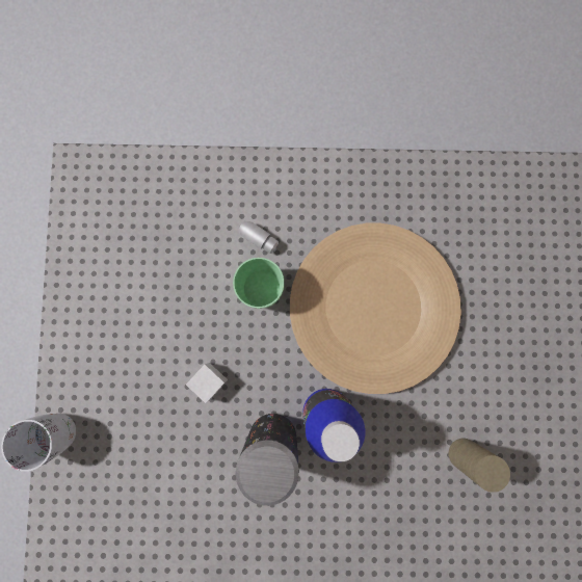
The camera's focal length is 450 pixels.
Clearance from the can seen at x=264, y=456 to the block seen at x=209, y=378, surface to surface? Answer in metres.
0.054 m
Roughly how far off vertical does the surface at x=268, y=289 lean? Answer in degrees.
90 degrees
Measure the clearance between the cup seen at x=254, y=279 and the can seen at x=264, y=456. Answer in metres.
0.115 m
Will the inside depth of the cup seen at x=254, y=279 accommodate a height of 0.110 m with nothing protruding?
nope
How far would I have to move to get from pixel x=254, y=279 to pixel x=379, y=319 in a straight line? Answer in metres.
0.151 m
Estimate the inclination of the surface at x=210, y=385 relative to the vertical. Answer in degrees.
89 degrees
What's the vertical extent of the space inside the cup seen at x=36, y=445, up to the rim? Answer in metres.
0.052 m
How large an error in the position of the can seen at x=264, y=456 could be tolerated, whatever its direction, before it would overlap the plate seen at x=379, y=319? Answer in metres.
0.062 m
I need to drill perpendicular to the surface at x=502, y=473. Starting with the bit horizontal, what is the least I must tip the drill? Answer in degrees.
90 degrees
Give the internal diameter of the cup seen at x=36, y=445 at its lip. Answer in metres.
0.047 m
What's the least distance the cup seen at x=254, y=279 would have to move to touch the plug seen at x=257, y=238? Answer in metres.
0.018 m
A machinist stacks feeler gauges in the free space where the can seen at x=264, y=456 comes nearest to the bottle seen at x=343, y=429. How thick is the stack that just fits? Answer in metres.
0.012 m
